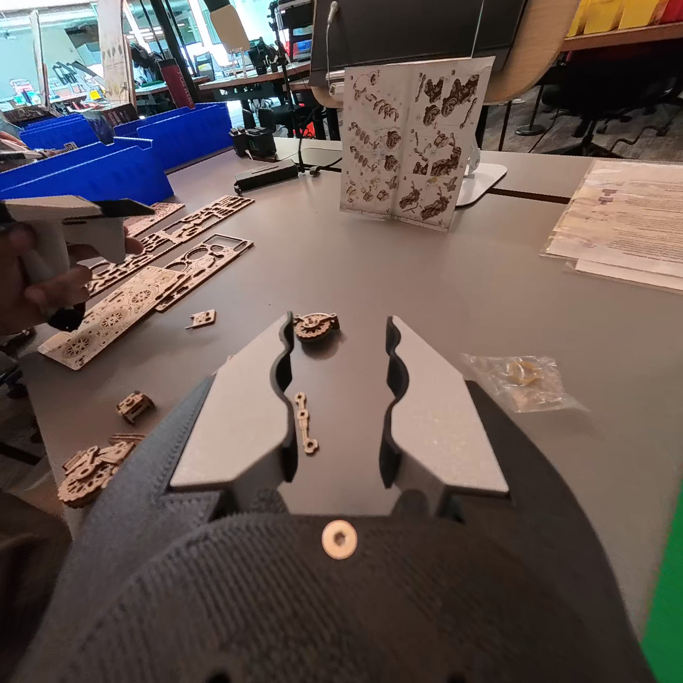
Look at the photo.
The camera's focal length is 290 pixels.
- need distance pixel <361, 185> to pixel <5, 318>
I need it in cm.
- 42.4 centimetres
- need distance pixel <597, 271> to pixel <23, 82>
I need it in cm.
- 765.7 centimetres
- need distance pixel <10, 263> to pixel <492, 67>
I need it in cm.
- 48.4 centimetres
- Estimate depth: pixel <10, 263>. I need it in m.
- 0.251 metres
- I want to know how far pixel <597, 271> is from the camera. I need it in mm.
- 280 millimetres
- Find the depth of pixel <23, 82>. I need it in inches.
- 173.3 inches
